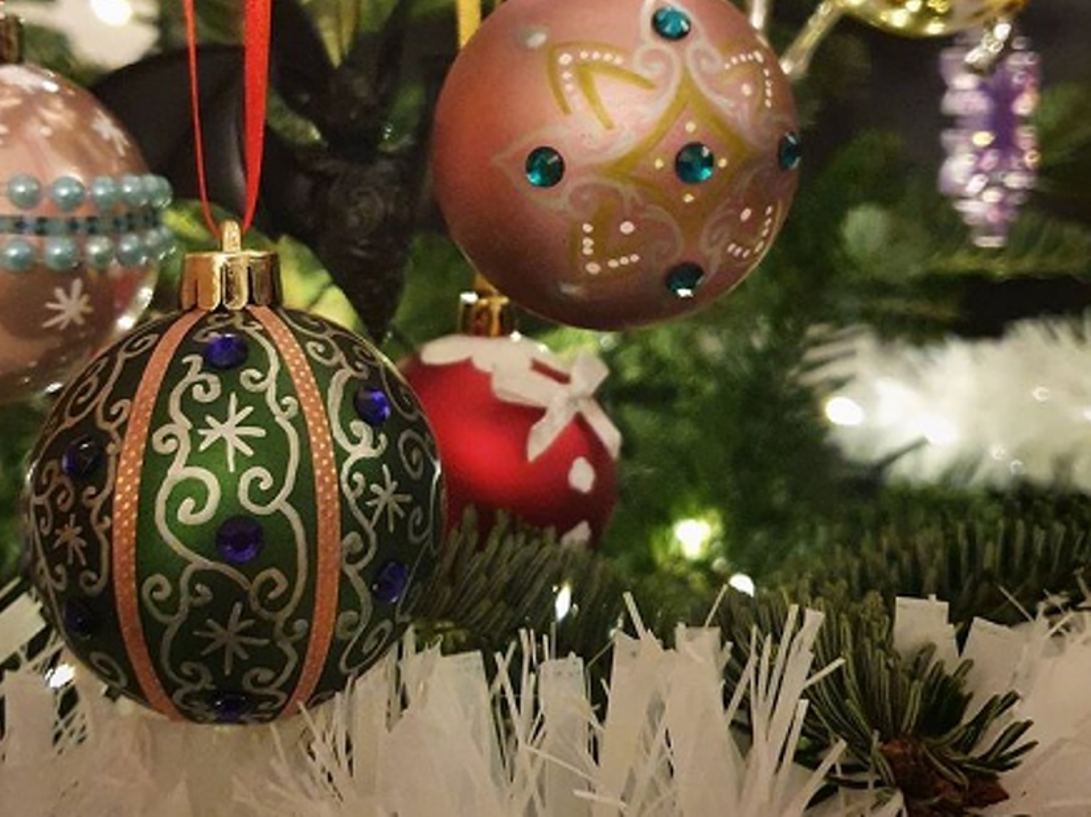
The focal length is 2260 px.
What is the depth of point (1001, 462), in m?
0.53
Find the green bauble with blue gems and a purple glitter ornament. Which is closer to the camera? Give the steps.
Green bauble with blue gems: at (234, 503), depth ~ 34.0 cm
Purple glitter ornament: at (989, 139), depth ~ 55.0 cm
Compare the depths: 34.0 < 55.0
Answer: green bauble with blue gems
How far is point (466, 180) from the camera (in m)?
0.39
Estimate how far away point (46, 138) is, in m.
0.38
